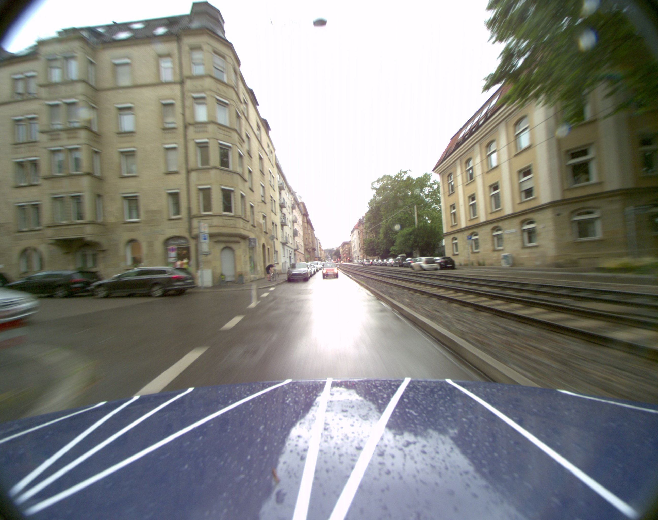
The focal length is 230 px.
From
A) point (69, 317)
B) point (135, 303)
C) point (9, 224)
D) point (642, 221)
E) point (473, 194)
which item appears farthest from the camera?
point (473, 194)

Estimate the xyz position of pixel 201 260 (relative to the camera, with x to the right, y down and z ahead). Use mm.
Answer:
(-7648, -122, 13674)

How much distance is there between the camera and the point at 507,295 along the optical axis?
7.29 meters

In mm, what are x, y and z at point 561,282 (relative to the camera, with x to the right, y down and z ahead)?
(8708, 768, 8689)

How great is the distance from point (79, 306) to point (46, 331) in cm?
474

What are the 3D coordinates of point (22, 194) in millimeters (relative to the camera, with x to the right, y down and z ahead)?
(-22273, -4960, 16741)

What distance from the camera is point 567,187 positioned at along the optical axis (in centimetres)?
1619

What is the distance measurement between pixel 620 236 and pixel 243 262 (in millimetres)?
25088

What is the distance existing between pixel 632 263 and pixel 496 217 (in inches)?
458

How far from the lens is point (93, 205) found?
15655mm

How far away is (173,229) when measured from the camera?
16096 millimetres

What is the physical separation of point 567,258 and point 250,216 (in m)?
24.1

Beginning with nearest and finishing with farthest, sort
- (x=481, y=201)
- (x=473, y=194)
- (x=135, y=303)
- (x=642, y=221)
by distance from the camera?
(x=135, y=303), (x=642, y=221), (x=481, y=201), (x=473, y=194)

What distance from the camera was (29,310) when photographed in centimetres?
634

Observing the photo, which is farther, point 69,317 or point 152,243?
point 152,243

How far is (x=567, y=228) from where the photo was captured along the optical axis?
16.3 m

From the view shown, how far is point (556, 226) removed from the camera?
16653 mm

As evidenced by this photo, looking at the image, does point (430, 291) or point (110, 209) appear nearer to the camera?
point (430, 291)

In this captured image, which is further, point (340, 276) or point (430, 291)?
point (340, 276)

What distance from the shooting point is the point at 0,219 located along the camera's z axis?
1686 centimetres

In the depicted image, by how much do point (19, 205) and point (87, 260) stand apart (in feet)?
20.3

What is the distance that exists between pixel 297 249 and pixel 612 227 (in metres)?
39.9

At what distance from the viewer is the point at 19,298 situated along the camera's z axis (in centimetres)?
647
